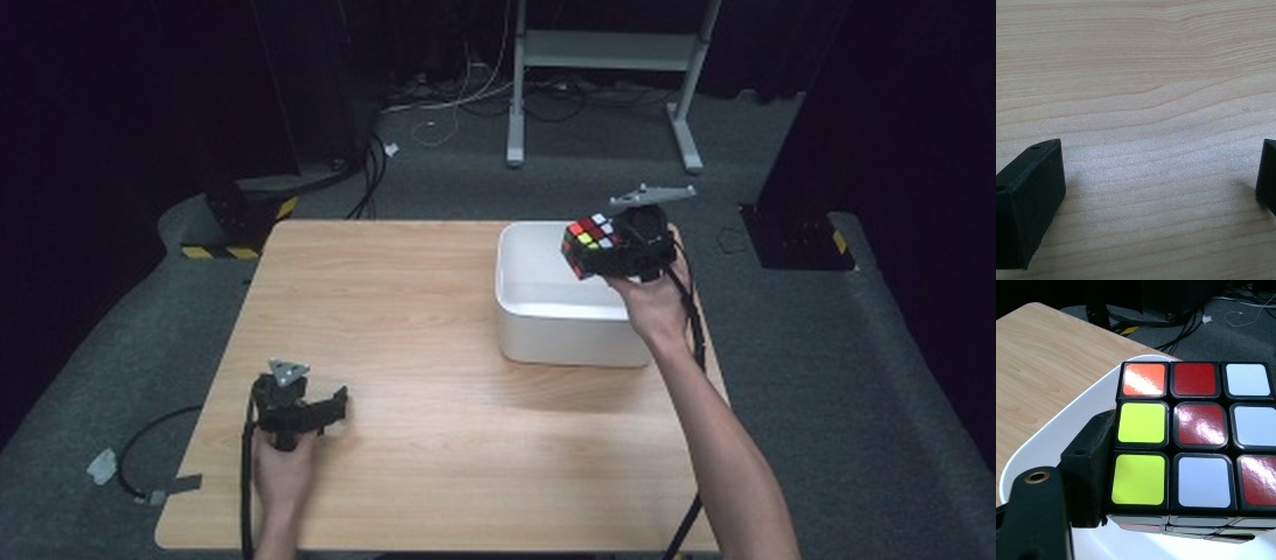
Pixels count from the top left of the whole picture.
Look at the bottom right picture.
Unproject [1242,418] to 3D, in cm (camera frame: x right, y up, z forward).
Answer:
(3.8, 0.1, 8.6)

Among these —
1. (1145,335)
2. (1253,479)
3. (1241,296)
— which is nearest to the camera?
(1253,479)

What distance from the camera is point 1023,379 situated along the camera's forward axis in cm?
47.2

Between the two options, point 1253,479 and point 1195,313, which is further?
point 1195,313

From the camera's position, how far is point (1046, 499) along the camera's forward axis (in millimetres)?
61

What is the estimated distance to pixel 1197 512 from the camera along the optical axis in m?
0.073

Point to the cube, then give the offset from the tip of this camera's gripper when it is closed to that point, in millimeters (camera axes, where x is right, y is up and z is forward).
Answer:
(1200, 438), offset (-3, 0, -25)

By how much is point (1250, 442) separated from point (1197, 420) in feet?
0.065

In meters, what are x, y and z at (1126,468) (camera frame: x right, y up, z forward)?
(-0.003, -0.016, 0.083)

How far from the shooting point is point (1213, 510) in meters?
0.073

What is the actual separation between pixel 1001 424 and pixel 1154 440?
39.1 centimetres

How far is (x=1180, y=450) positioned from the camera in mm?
85

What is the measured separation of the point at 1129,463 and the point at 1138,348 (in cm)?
43.6

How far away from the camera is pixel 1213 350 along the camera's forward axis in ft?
4.657

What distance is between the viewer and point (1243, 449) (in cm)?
8.0

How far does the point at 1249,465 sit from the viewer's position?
0.254 feet

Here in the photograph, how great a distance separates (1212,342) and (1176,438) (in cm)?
152.6
